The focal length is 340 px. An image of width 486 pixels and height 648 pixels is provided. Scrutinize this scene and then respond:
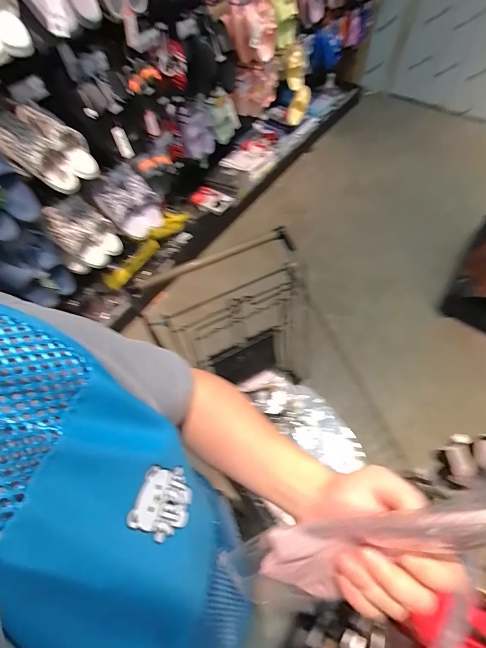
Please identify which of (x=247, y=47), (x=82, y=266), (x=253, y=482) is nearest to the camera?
(x=253, y=482)

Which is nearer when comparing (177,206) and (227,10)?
(227,10)

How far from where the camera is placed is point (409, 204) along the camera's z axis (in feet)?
6.430

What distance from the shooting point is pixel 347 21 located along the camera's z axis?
6.843 feet

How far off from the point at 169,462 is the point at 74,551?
0.086 metres

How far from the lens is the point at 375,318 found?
1.663 meters

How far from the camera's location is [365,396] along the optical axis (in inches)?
71.08

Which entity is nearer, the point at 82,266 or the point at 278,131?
the point at 82,266

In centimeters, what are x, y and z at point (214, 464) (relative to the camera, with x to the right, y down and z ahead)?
(-3.2, 16.0, 38.6)

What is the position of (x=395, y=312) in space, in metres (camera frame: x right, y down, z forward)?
(0.732, -0.054, 1.630)

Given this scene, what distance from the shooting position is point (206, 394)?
0.412 meters

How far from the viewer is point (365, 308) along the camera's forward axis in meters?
1.669

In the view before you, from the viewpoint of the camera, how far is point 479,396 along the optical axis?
1612 millimetres

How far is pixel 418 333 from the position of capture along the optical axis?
64.48 inches

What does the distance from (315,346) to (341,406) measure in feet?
1.197

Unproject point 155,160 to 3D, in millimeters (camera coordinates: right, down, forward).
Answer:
(-379, -709, 1473)

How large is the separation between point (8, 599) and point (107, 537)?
0.192ft

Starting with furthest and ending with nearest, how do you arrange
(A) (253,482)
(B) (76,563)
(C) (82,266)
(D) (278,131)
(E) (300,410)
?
(D) (278,131) > (C) (82,266) > (E) (300,410) > (A) (253,482) > (B) (76,563)

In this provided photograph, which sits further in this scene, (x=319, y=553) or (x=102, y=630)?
(x=319, y=553)

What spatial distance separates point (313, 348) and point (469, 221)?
3.558ft

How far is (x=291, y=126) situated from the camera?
2.158 metres

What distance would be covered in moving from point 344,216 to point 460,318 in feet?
2.812

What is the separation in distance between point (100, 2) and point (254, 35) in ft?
2.866
